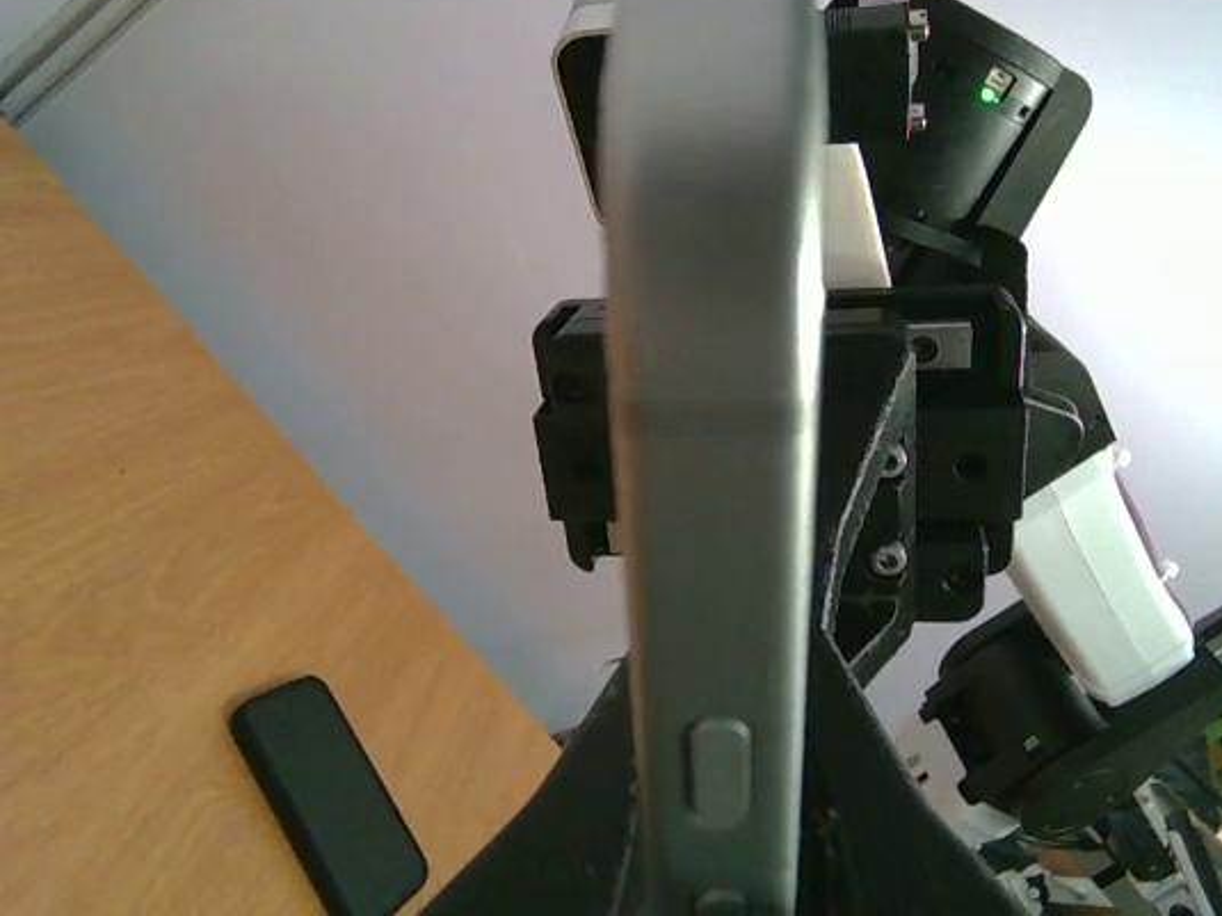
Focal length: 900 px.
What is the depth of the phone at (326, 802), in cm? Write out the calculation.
Actual size ≈ 6.8 cm
Endpoints: (281, 827), (377, 775)
Size in pixels = sqrt((377 - 281)^2 + (827 - 775)^2) = 109 px
Distance from the camera = focal length * actual size / size in pixels = 900 * 6.8 / 109 = 56.1 cm
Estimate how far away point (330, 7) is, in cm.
70.5
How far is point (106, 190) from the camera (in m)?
0.731
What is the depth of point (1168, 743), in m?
0.408
